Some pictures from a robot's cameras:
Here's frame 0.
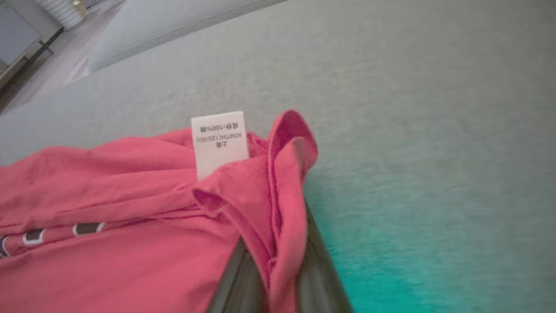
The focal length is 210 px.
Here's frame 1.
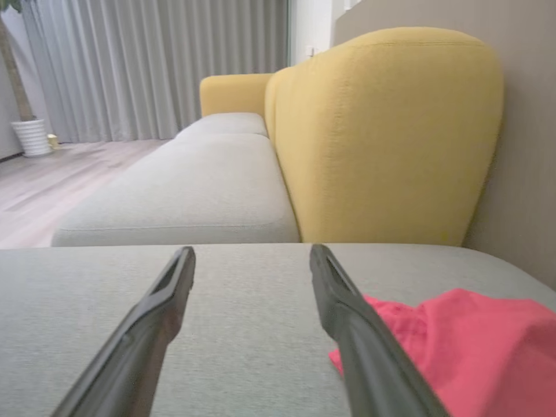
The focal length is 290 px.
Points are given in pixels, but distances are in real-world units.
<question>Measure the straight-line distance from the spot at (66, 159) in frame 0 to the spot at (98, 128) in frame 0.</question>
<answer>My estimate is 2 inches.</answer>
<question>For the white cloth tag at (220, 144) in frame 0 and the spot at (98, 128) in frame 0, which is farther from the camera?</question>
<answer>The spot at (98, 128) in frame 0, by depth.</answer>
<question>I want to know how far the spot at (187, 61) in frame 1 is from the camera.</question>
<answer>About 134 inches from the camera.</answer>
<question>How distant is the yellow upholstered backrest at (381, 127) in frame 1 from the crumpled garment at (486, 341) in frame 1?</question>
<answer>I get 14 inches.</answer>
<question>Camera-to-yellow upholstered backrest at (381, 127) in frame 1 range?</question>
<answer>Close to 19 inches.</answer>
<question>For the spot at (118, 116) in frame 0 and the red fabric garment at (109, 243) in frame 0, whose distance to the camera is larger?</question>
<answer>The farther one is the spot at (118, 116) in frame 0.</answer>
